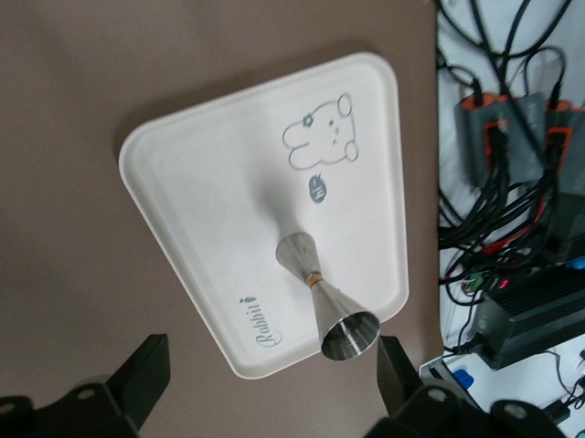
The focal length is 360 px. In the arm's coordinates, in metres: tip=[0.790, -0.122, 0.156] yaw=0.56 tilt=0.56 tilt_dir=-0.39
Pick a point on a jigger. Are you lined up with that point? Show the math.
Jigger: at (324, 301)
Where the gripper would land: (216, 207)
Offset right in the picture ≈ 0.059 m
Offset up in the picture ≈ -0.047 m
Picture right, in the arm's axes = (cos(yaw), sin(yaw)) = (cos(0.56), sin(0.56)) = (0.847, 0.531)
Picture up, in the arm's axes = (-sin(yaw), cos(yaw)) = (-0.531, 0.847)
Move = offset right × picture right + offset up × picture up = 0.059 × (0.847, 0.531) + (-0.047) × (-0.531, 0.847) = (0.075, -0.008) m
Target = tip + move = (0.790, -0.122) + (0.075, -0.008) = (0.865, -0.130) m
Length of the move = √(0.075² + (-0.008)²) = 0.075 m
Lined up (within 0.02 m)? 0.075 ≥ 0.02, so no
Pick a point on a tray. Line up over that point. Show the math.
Tray: at (202, 182)
Where the gripper would land: (216, 207)
Offset right in the picture ≈ -0.008 m
Offset up in the picture ≈ 0.024 m
Picture right, in the arm's axes = (cos(yaw), sin(yaw)) = (cos(0.56), sin(0.56)) = (0.847, 0.531)
Picture up, in the arm's axes = (-sin(yaw), cos(yaw)) = (-0.531, 0.847)
Move = offset right × picture right + offset up × picture up = -0.008 × (0.847, 0.531) + 0.024 × (-0.531, 0.847) = (-0.020, 0.016) m
Target = tip + move = (0.790, -0.122) + (-0.020, 0.016) = (0.770, -0.106) m
Length of the move = √((-0.020)² + 0.016²) = 0.026 m
Lined up already (within 0.02 m)? 0.026 ≥ 0.02, so no
